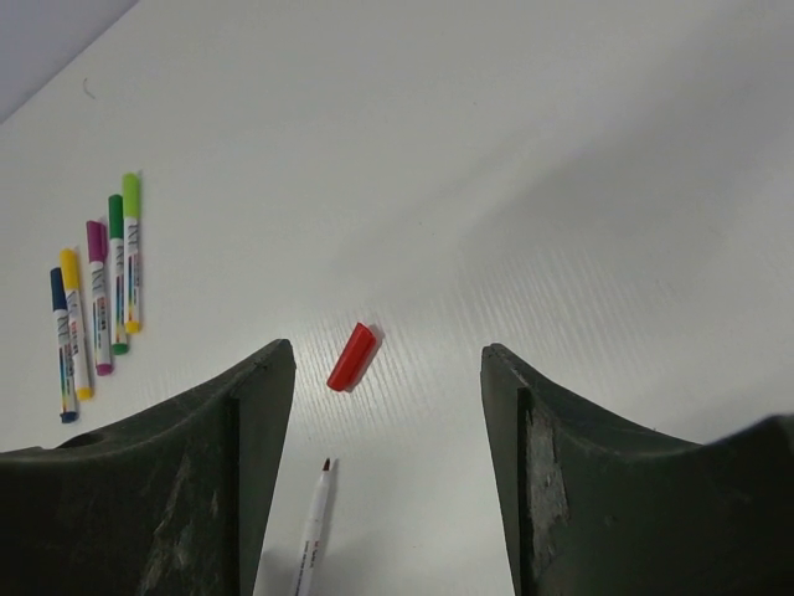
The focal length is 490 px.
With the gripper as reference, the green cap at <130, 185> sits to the left.
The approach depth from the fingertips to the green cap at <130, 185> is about 253 mm.
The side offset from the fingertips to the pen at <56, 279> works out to 310 mm left.
